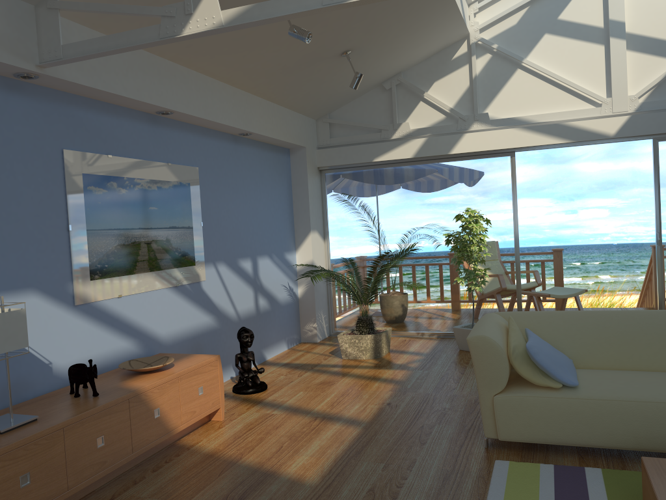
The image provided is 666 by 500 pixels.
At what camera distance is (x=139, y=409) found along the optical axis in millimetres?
3197

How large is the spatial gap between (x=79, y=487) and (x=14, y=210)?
149 cm

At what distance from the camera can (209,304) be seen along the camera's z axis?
4861 mm

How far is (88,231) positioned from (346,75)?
126 inches

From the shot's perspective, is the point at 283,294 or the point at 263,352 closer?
the point at 263,352

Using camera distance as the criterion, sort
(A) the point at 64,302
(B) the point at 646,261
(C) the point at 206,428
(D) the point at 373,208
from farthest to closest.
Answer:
(B) the point at 646,261 > (D) the point at 373,208 > (C) the point at 206,428 > (A) the point at 64,302

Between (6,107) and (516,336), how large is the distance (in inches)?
122

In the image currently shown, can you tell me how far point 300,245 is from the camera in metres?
6.53

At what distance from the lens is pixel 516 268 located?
612 centimetres

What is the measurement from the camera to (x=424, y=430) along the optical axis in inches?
141

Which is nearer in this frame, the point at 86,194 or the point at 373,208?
the point at 86,194

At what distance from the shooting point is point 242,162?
549 cm

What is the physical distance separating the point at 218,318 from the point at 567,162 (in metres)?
9.40

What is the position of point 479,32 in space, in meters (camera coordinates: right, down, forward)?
(1.55, -2.30, 6.10)

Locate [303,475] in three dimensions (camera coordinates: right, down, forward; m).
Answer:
(-0.16, 1.18, 3.03)

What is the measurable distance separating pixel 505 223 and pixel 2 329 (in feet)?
16.1

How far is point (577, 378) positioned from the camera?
3.18 metres

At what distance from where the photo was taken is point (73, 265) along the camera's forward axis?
3.48 metres

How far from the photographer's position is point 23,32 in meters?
2.98

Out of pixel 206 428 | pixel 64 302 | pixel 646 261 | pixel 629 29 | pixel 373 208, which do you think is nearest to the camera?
pixel 64 302

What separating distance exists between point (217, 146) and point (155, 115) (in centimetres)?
85

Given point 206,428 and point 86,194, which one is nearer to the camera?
point 86,194

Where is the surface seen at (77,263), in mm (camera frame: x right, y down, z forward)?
(-1553, 81, 3509)
